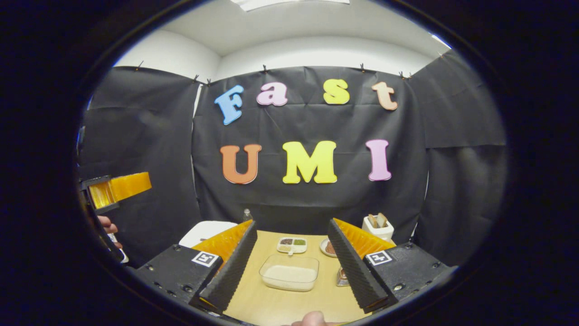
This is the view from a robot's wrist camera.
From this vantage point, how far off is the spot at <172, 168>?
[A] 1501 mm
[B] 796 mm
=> [B]
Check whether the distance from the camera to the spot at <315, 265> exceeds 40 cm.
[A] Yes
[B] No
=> [A]
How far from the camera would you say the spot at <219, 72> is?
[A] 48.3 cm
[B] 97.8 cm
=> [B]
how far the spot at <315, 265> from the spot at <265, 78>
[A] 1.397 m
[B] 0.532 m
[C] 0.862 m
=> [A]
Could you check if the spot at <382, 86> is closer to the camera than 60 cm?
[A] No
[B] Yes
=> [A]
